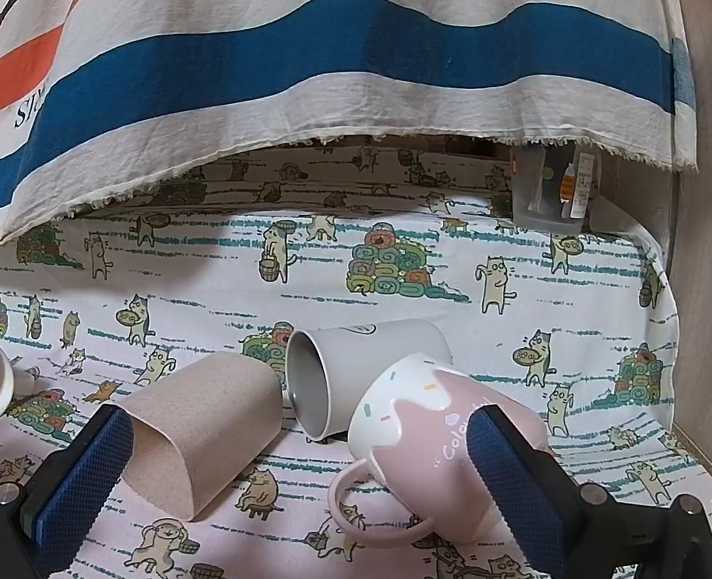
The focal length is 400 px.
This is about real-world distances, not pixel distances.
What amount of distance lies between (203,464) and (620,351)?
0.398 m

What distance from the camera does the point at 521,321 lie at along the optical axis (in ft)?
1.140

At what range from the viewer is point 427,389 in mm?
203

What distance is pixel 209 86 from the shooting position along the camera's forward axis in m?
0.272

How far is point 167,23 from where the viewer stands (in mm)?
226

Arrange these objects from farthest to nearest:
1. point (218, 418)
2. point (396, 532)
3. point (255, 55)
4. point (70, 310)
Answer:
point (70, 310), point (255, 55), point (218, 418), point (396, 532)

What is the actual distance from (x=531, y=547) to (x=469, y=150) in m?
0.488

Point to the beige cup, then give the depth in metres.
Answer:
(201,442), 0.183 metres

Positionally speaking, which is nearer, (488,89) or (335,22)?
(335,22)

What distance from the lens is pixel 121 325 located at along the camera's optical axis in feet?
1.180

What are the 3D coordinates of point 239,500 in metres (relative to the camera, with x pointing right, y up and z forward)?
(-0.067, -0.128, 0.211)

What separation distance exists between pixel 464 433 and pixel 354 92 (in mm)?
223

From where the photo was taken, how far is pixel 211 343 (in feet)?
1.195

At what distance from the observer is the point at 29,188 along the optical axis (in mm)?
243

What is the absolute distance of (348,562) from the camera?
0.572 ft

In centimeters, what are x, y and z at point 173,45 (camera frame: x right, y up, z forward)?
(-13.0, 18.4, 23.6)

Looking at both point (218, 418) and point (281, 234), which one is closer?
point (218, 418)

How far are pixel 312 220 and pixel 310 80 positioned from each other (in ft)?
0.406
